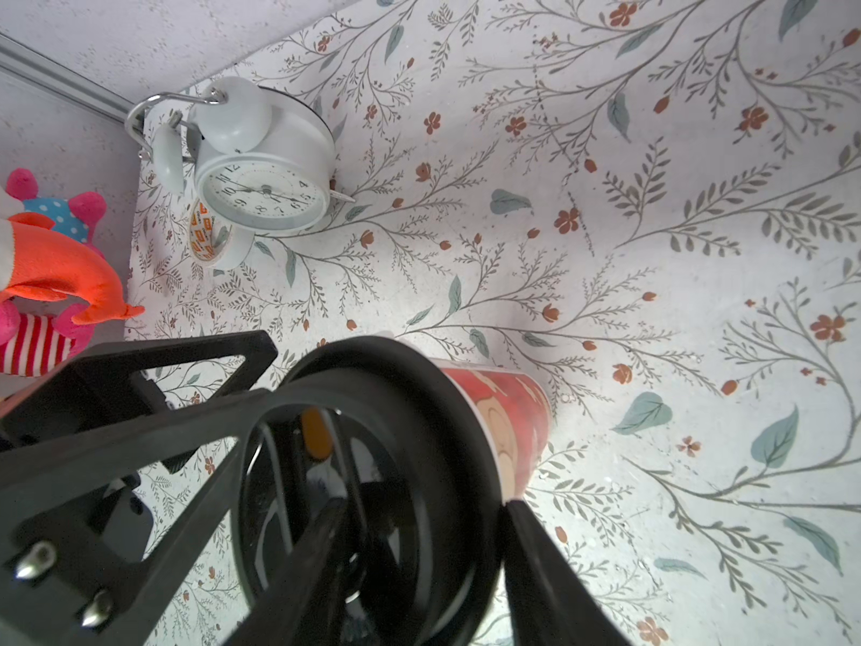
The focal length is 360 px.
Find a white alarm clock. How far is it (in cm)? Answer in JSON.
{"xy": [260, 142], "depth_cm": 25.4}
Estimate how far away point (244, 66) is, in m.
0.45
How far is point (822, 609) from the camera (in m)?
0.18
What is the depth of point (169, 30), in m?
0.45
